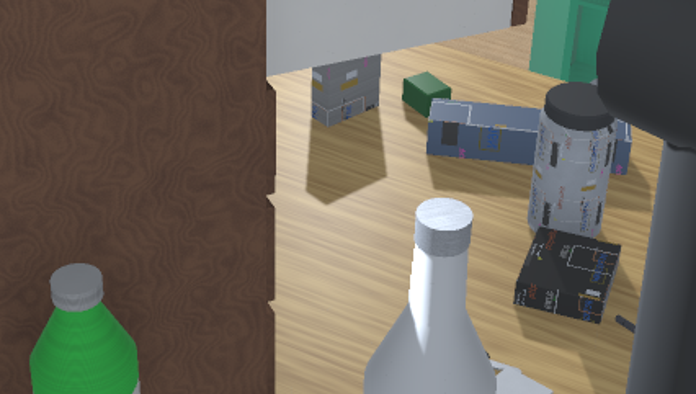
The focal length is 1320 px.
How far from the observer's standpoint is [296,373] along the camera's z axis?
40.79 inches

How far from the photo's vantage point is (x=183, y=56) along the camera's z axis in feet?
2.60

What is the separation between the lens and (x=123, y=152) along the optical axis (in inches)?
31.98

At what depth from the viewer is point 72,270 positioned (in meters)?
0.81

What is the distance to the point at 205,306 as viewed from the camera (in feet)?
2.98

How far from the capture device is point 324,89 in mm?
1313

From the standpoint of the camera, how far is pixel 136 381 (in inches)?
33.33
